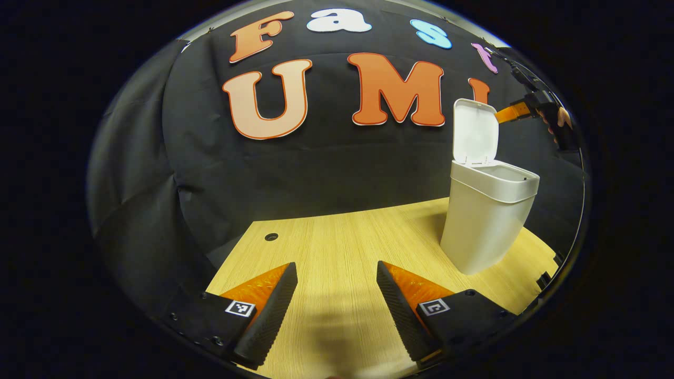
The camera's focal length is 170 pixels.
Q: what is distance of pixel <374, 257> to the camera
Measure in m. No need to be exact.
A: 0.45 meters
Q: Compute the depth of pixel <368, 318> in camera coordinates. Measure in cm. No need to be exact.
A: 27 centimeters
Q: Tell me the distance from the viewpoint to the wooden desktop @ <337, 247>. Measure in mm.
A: 514 millimeters
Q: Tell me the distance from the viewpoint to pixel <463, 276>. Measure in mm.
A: 305 millimeters
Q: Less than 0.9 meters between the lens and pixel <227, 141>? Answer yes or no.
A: Yes
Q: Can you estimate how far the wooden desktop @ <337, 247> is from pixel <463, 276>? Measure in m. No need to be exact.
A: 0.40 meters
